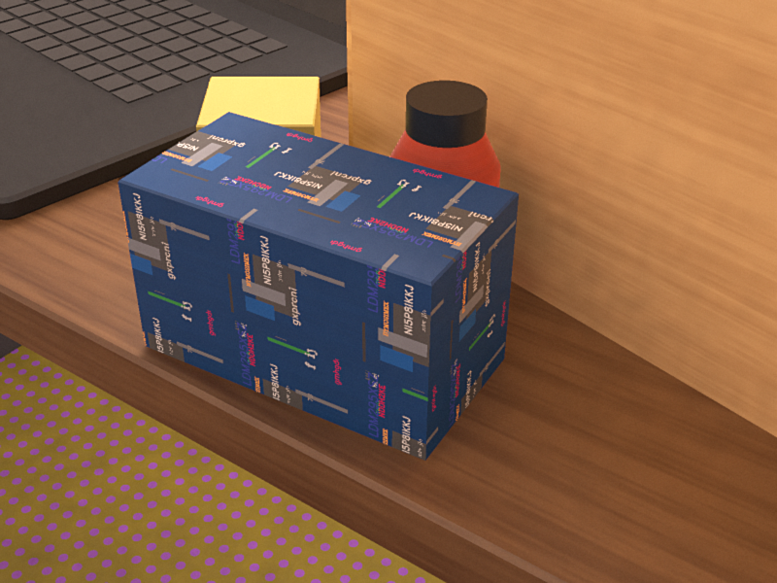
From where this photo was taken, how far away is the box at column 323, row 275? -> about 13.4 inches
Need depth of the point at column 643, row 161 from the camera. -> about 14.6 inches
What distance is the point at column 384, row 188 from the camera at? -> about 14.4 inches
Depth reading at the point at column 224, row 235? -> about 14.0 inches
